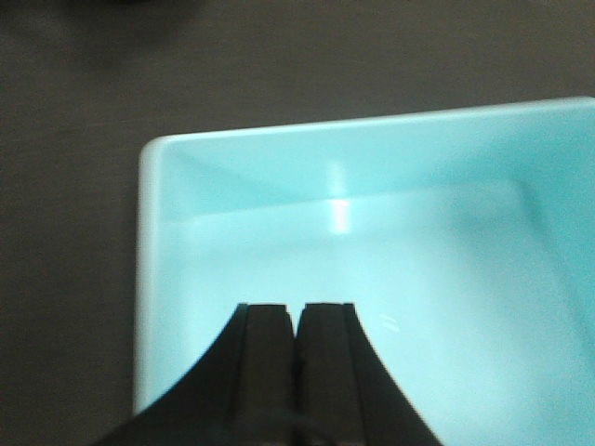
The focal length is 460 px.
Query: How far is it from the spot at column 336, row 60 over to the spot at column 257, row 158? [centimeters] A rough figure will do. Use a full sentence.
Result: The actual distance between the spot at column 336, row 60 and the spot at column 257, row 158 is close to 18 cm.
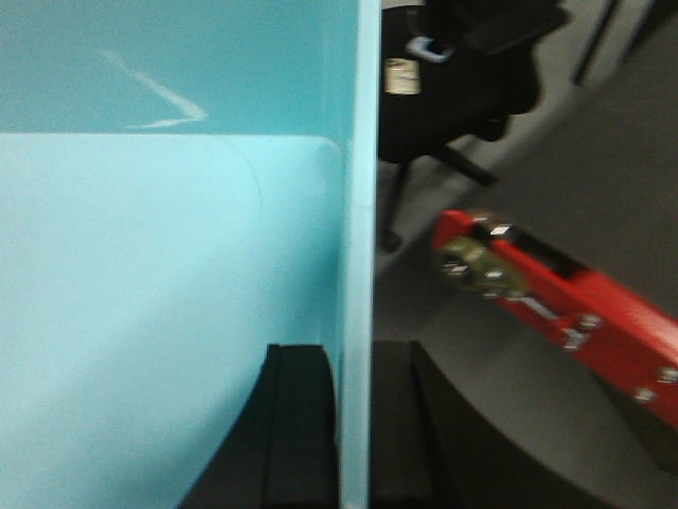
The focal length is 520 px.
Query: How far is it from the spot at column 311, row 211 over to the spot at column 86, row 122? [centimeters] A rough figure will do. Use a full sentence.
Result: The actual distance between the spot at column 311, row 211 and the spot at column 86, row 122 is close to 10 cm.
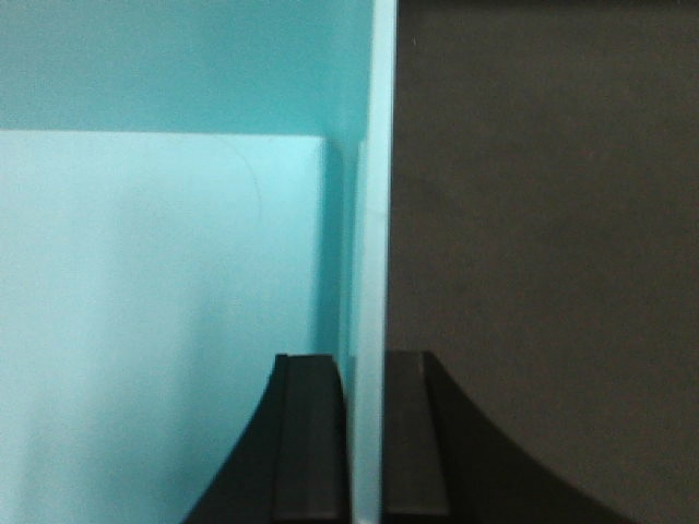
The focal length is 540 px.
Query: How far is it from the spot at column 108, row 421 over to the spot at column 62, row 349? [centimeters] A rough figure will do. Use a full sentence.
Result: The actual distance between the spot at column 108, row 421 and the spot at column 62, row 349 is close to 3 cm.
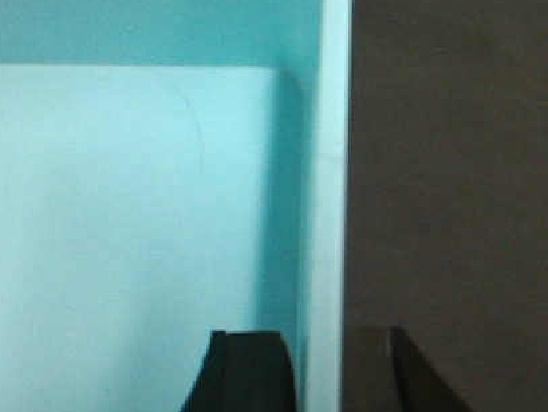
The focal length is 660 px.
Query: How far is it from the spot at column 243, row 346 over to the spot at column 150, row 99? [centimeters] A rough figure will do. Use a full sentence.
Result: The actual distance between the spot at column 243, row 346 and the spot at column 150, row 99 is close to 14 cm.
